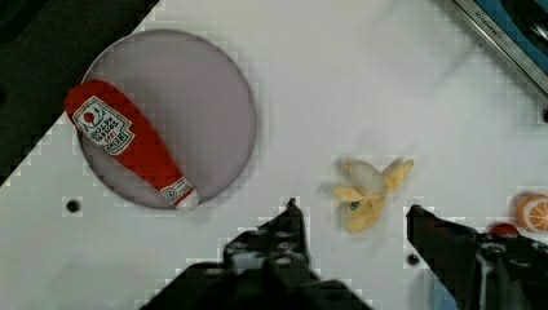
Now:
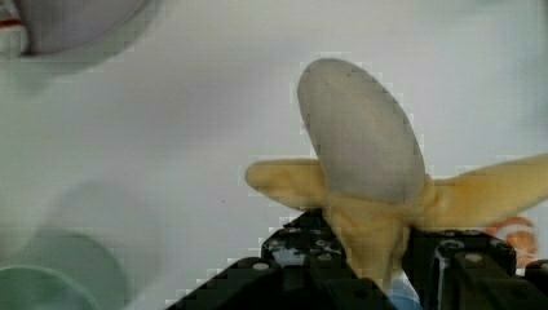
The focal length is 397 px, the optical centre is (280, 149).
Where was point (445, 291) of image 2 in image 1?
on the gripper
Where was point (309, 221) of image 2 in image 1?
on the gripper
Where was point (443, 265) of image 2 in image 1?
on the gripper
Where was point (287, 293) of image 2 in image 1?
on the gripper
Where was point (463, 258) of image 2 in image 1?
on the gripper
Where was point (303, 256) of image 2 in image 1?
on the gripper
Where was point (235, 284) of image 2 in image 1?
on the gripper
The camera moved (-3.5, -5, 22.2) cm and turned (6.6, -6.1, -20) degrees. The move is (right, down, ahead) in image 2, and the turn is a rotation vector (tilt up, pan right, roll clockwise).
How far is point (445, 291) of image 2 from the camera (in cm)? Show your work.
In image 1: it moves with the camera, so can't triangulate
Estimated depth ≈ 12.2 cm
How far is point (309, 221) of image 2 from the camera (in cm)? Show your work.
In image 1: it moves with the camera, so can't triangulate
Estimated depth ≈ 14.4 cm
